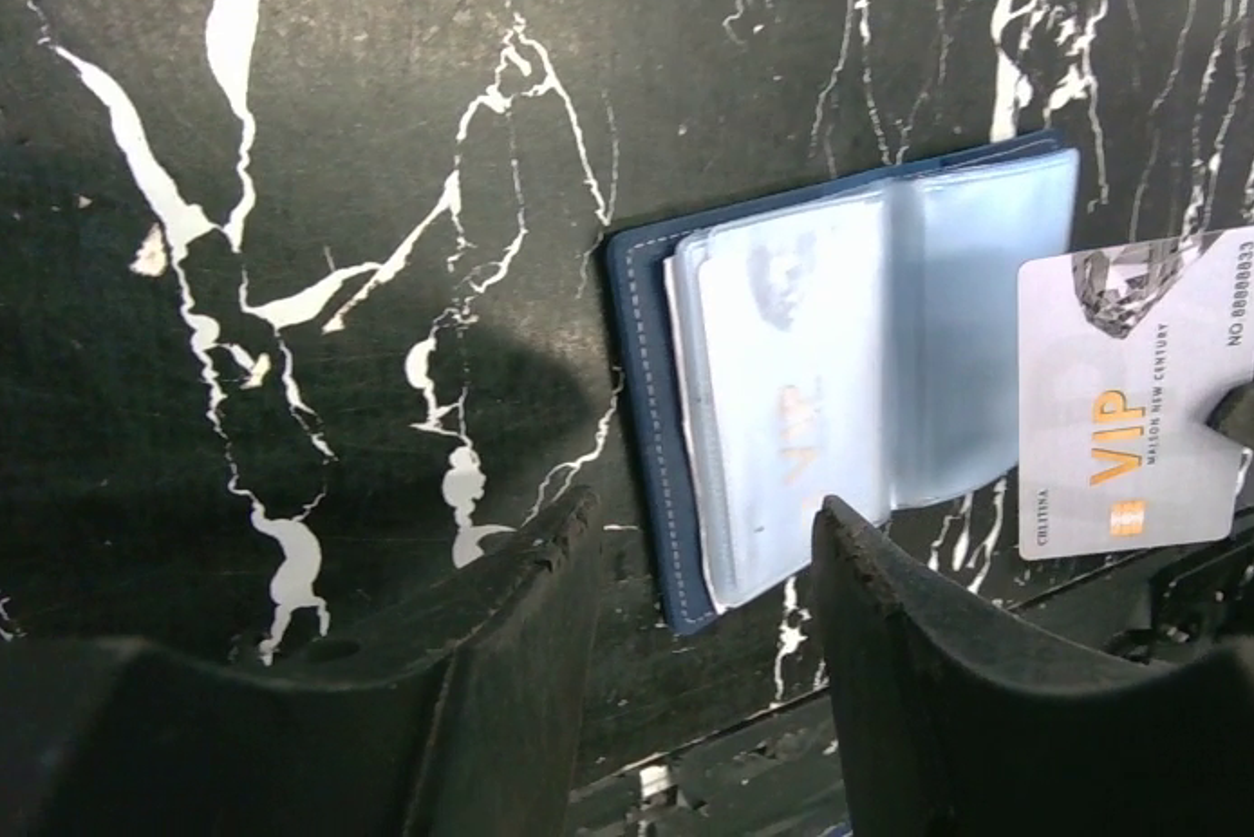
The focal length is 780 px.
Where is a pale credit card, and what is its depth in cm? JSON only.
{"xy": [1142, 311], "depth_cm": 17.6}
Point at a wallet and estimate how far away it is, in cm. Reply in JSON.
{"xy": [817, 299], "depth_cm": 18.8}
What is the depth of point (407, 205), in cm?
13.9
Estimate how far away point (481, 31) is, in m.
0.139
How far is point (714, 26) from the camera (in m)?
0.165
